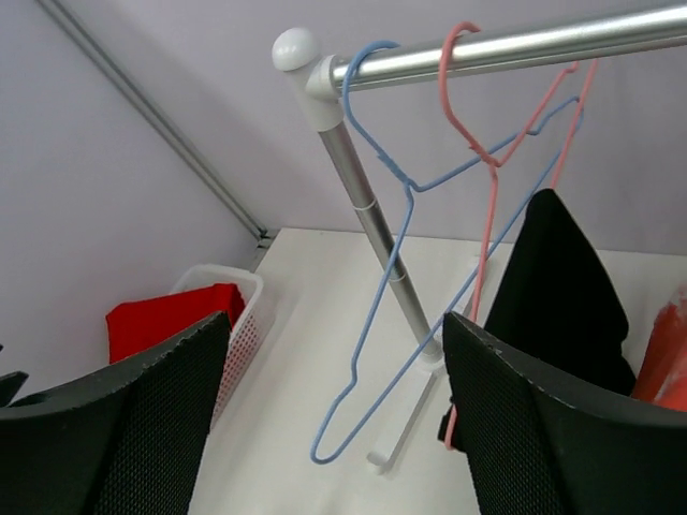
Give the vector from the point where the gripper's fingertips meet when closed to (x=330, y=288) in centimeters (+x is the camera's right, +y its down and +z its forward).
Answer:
(-2.3, 3.4, 69.2)

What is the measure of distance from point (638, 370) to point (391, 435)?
12.84 inches

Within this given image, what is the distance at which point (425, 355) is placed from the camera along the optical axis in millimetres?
618

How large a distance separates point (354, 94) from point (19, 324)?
676 mm

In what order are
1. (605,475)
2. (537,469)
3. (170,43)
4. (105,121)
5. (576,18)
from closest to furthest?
1. (605,475)
2. (537,469)
3. (576,18)
4. (170,43)
5. (105,121)

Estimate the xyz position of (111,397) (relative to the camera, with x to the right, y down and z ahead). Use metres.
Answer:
(-0.042, 0.025, 0.076)

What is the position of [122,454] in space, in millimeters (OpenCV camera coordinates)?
(-42, 37, 80)

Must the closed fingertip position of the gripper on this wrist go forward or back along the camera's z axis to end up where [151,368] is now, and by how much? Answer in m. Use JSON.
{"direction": "back", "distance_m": 0.057}

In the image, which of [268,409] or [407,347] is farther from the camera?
[268,409]

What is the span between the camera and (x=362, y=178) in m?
0.334

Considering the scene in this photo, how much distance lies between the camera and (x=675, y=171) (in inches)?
18.84

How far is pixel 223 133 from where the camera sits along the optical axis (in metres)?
0.810

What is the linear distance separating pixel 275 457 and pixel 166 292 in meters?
0.451

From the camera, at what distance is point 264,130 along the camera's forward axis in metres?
0.748

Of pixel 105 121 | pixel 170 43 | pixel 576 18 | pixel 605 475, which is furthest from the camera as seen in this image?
pixel 105 121

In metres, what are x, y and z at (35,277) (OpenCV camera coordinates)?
(-0.536, 0.028, 0.724)

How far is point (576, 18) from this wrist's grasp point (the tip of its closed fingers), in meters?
0.167

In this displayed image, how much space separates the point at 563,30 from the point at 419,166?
1.554ft

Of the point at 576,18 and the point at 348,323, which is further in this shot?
the point at 348,323

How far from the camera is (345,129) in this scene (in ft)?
0.975

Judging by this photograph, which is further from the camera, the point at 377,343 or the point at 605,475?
the point at 377,343

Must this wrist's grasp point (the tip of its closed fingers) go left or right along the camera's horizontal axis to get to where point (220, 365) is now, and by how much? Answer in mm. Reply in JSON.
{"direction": "left", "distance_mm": 38}

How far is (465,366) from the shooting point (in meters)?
0.127

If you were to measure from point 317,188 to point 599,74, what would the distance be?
0.514 metres

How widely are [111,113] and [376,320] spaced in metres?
0.632

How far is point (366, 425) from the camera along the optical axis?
63.3 cm

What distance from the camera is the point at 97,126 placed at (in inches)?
30.50
